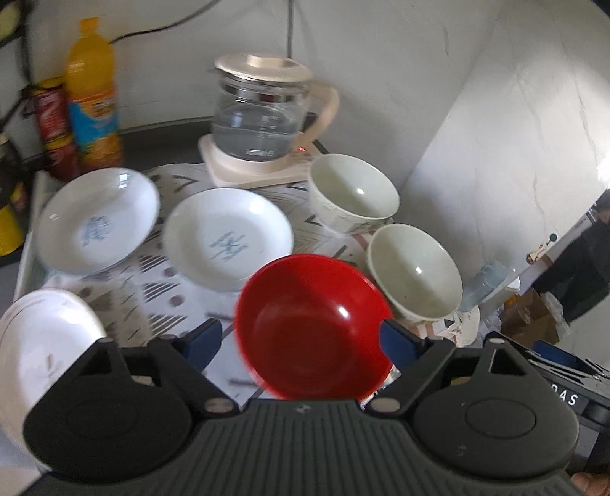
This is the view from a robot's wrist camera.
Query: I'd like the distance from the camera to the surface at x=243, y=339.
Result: 9.6 in
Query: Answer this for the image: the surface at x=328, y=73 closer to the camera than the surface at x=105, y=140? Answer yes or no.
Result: no
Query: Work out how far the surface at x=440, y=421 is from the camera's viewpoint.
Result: 2.0 in
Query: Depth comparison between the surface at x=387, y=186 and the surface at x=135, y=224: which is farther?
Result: the surface at x=387, y=186
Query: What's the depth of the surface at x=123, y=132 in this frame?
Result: 16.2 in
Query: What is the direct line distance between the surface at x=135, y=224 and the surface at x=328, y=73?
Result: 19.3 in
